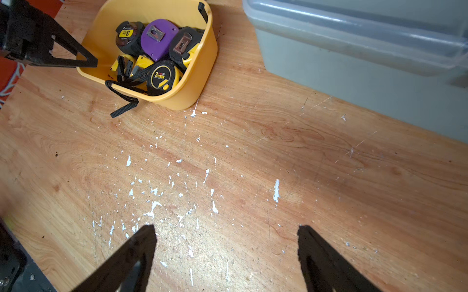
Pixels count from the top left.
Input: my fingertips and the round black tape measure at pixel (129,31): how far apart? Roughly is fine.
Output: around 16 inches
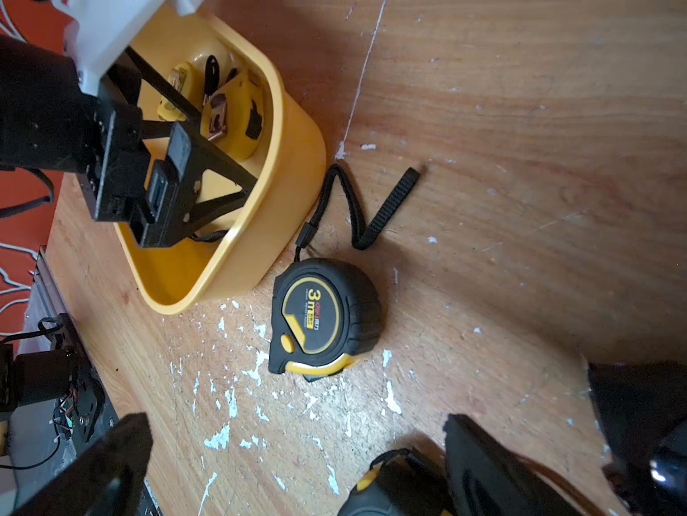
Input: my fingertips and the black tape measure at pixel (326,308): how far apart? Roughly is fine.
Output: around 3 inches
